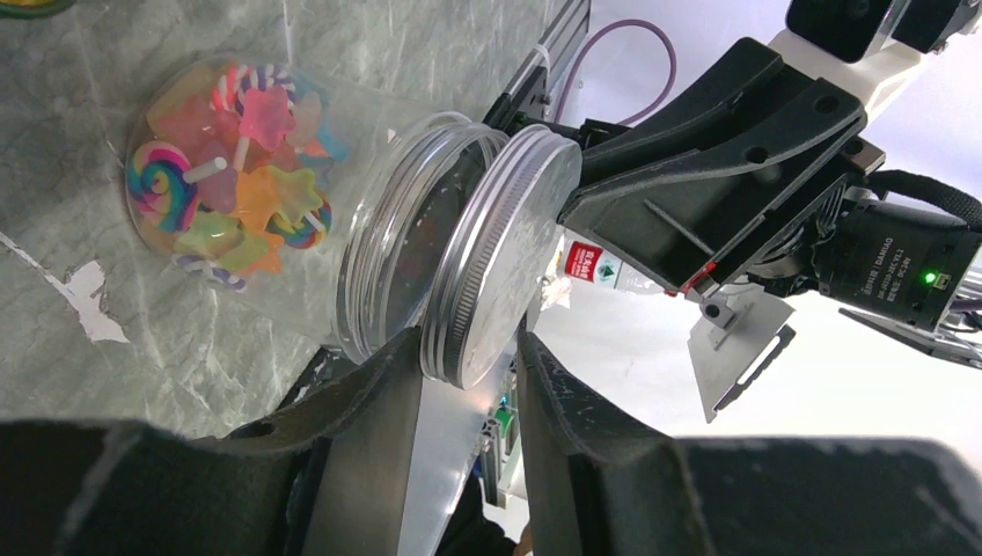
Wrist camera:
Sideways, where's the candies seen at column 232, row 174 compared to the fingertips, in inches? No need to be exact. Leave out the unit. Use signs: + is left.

3

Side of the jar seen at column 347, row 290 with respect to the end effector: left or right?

left

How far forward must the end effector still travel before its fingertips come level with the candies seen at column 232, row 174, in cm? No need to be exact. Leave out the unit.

3

